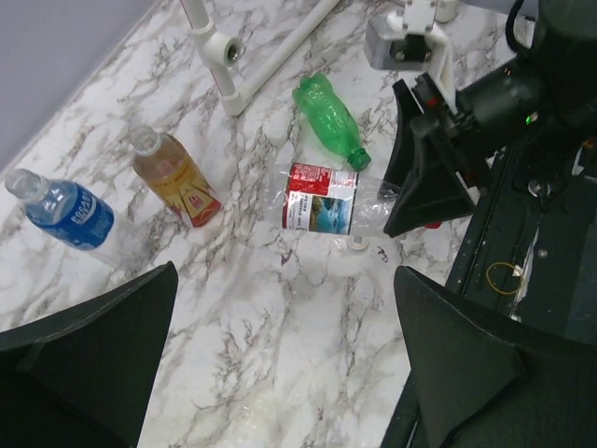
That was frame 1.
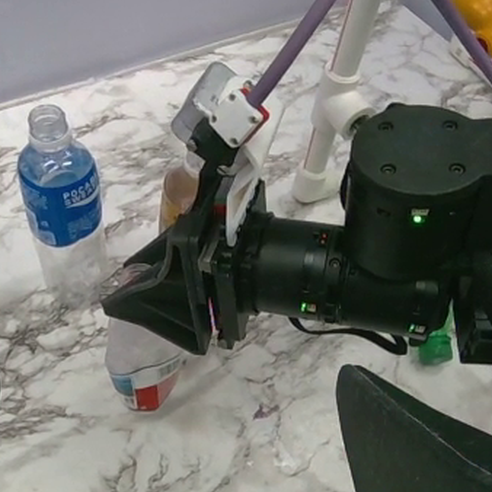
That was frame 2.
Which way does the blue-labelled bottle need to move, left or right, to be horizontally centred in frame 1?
right
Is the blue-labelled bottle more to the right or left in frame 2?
left
